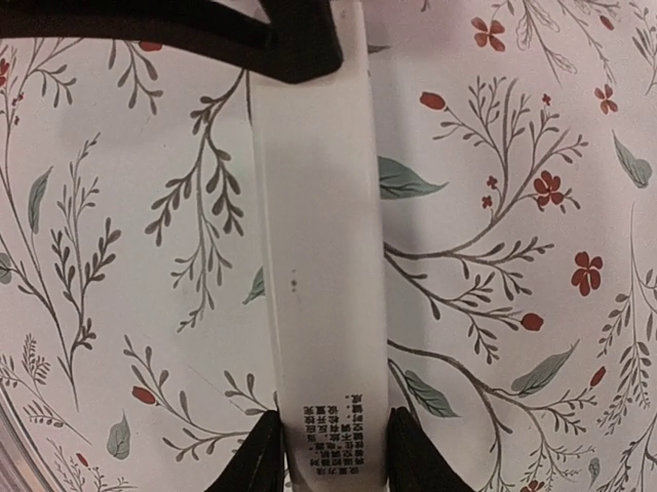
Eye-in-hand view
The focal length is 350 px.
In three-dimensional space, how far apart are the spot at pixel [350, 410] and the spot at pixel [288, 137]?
6.8 cm
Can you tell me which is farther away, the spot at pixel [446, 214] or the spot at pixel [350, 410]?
Farther: the spot at pixel [446, 214]
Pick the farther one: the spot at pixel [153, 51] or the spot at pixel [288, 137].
The spot at pixel [153, 51].
